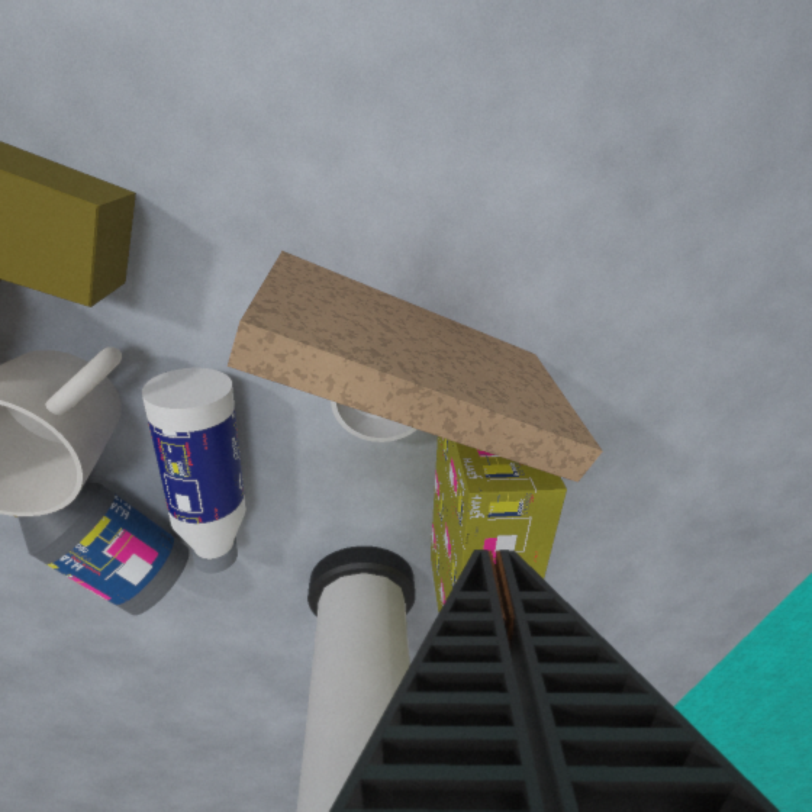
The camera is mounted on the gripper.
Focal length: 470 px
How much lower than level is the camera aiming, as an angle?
58 deg
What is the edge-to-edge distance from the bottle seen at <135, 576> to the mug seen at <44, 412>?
0.2 in
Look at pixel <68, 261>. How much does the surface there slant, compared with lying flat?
0 deg
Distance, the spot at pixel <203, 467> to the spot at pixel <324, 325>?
5.2 in
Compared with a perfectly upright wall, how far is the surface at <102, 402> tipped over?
7 deg
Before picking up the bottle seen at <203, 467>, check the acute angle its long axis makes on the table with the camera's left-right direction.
84 deg
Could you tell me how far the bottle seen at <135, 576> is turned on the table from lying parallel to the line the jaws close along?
58 deg
